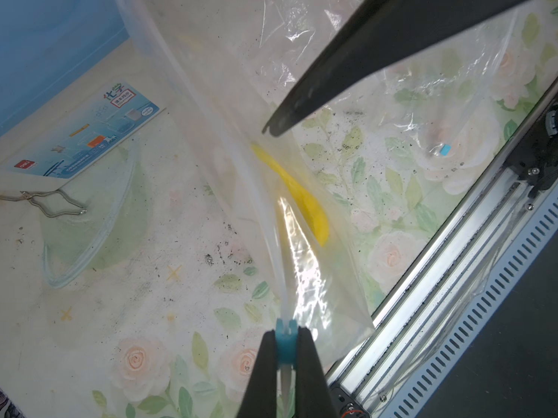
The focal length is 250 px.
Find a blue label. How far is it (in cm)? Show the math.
Pixel: (85, 134)
Edges: (32, 174), (141, 94)
Size in pixels = sqrt((141 - 32)^2 + (174 - 94)^2) = 135 px
Physical size ≈ 18.3 cm
Depth = focal length * physical size / size in pixels = 250 * 18.3 / 135 = 33.9 cm
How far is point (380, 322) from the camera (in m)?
0.383
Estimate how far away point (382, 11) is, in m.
0.067
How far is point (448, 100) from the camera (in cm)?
40.1
